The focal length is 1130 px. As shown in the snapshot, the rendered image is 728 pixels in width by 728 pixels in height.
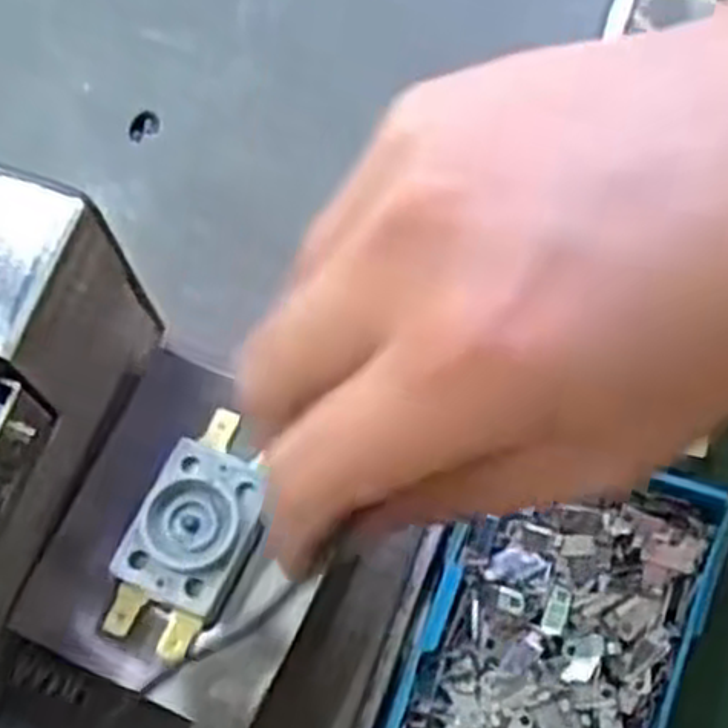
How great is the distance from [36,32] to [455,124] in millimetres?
204

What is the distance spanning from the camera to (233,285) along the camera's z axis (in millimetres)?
328

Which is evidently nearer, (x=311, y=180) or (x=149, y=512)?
(x=149, y=512)

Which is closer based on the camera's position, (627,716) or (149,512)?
(149,512)

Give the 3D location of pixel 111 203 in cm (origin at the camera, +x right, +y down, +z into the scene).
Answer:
(-7.4, -4.7, 34.0)

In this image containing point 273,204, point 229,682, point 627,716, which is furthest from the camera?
point 273,204

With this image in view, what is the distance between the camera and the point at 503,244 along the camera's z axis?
0.183 metres

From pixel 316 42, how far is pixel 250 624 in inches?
7.12

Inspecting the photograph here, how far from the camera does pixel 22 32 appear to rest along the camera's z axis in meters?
0.356

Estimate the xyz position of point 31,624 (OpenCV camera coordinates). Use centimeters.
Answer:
(-8.1, 6.3, 27.2)

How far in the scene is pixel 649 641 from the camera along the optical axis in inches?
11.90

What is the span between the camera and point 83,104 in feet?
1.146

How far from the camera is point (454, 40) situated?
1.157 feet

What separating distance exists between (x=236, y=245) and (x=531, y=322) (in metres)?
0.169

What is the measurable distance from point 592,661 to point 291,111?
0.183 metres

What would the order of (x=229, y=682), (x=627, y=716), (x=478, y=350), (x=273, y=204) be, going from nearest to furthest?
(x=478, y=350)
(x=229, y=682)
(x=627, y=716)
(x=273, y=204)

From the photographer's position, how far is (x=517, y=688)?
30.4cm

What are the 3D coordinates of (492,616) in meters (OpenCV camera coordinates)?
(0.036, 0.070, 0.310)

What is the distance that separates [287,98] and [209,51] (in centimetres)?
2.9

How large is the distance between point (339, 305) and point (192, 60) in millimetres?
184

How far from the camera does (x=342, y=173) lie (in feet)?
1.125

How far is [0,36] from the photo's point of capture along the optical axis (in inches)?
13.95
